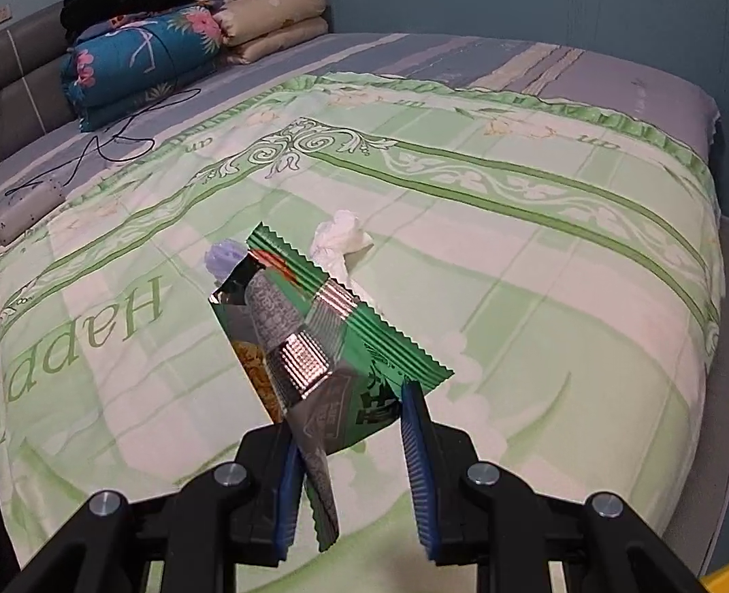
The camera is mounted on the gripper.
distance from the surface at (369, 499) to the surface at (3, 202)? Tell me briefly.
About 135.4 centimetres, straight-line.

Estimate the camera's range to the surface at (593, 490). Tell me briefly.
About 20.6 centimetres.

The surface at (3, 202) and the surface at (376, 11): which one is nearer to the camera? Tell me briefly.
Looks like the surface at (3, 202).

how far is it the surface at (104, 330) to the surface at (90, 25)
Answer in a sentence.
It comes to 148.0 centimetres.

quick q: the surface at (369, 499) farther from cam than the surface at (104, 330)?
No.

